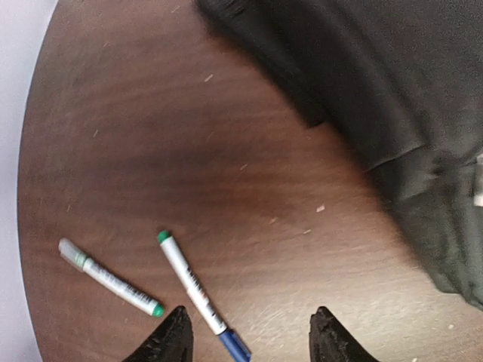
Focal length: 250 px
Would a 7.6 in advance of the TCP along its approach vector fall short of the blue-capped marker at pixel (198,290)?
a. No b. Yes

a.

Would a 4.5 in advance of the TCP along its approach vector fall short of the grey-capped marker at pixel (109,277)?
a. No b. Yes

a.

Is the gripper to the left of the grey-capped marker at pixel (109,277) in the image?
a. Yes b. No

b.

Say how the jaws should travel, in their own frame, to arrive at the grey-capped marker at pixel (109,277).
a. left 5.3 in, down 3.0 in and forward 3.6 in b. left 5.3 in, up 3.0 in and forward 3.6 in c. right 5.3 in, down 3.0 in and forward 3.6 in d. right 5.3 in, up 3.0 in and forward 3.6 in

a.

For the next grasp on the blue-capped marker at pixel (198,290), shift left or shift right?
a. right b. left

b.

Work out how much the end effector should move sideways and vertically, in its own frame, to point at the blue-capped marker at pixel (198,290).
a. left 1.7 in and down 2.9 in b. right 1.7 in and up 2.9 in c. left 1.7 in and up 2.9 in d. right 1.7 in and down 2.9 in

a.

